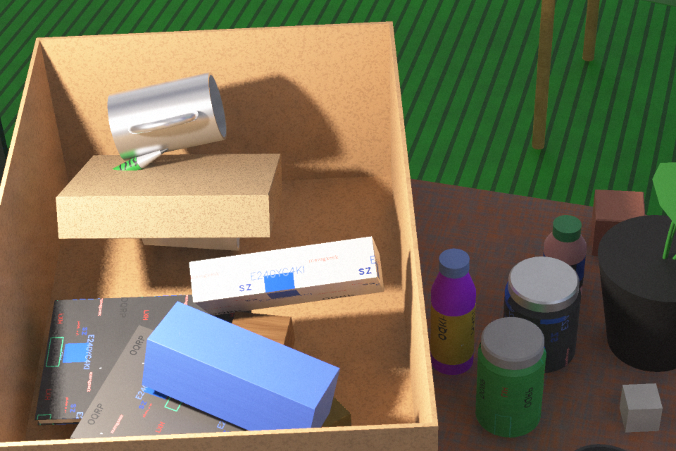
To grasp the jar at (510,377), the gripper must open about 0.06 meters.
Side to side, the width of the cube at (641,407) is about 0.04 meters.
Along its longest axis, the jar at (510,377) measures 0.12 meters.
